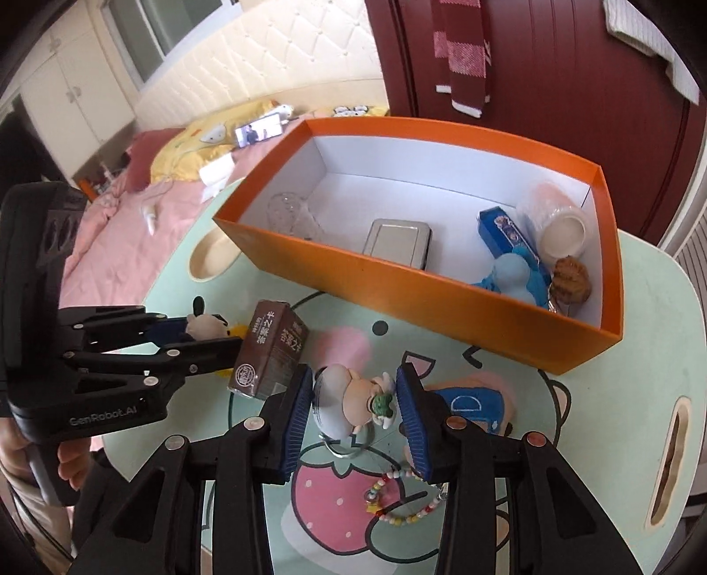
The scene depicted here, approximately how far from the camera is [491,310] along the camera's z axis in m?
0.10

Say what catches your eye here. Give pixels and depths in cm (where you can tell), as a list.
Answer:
- orange box (397,287): 12.5 cm
- tin (397,238): 17.1 cm
- figurine keychain (354,399): 11.6 cm
- clear glass (291,216)
- tape roll (557,222): 12.0 cm
- bead chain (397,500)

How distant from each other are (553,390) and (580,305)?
0.171 ft

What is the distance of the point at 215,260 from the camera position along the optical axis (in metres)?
0.26

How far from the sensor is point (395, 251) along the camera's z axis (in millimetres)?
167

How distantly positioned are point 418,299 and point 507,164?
12.5 cm

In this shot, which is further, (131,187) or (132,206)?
(131,187)

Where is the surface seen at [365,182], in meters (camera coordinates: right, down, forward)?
(0.011, -0.109, 0.233)

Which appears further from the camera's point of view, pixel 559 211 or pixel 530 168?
pixel 530 168

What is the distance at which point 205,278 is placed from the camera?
244mm

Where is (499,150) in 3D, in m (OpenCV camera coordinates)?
(0.100, -0.103, 0.146)

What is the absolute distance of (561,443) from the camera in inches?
4.21

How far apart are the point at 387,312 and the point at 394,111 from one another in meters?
0.64

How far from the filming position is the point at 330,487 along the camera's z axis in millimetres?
130

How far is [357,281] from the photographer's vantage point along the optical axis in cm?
14.2

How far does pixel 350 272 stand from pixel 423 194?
0.12 metres

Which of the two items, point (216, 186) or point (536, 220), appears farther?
point (216, 186)

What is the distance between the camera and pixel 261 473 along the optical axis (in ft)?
0.20
